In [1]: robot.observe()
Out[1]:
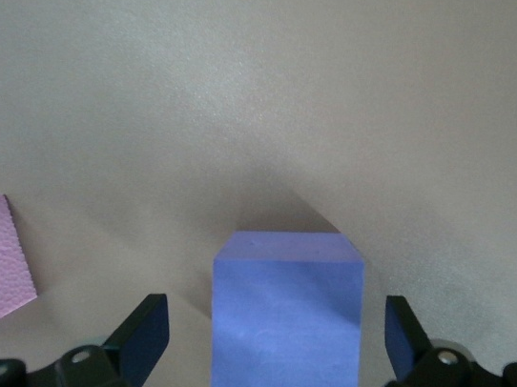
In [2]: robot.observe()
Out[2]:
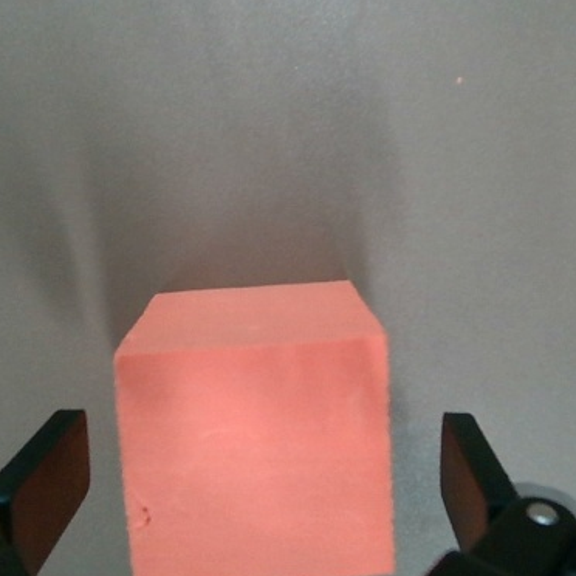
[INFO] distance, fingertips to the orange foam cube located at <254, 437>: 3.1 cm
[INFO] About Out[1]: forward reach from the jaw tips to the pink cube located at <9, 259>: 2.7 cm
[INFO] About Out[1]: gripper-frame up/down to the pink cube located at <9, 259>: up: 1.7 cm
